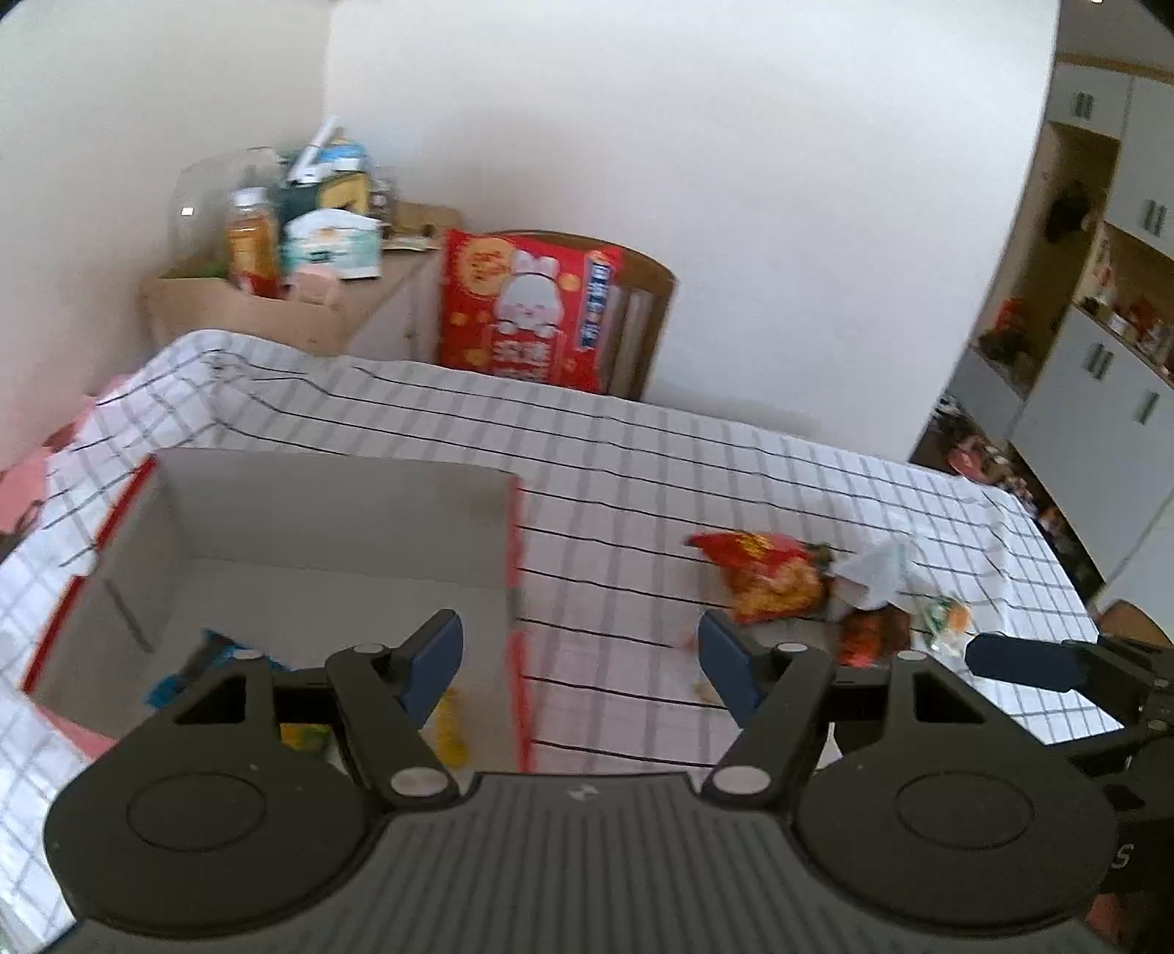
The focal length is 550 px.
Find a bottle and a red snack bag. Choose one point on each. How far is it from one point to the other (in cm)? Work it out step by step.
Bottle: pixel (254, 273), depth ≈ 58.1 cm
Red snack bag: pixel (523, 306), depth ≈ 102.2 cm
Difference across the image ≈ 31.8 cm
Depth difference = 102.2 − 58.1 = 44.1 cm
Distance = √(difference across the image² + depth difference²) = √(31.8² + 44.1²) = 54.4 cm
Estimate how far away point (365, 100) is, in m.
0.881
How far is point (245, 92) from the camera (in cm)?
61.2
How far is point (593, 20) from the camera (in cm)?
77.8
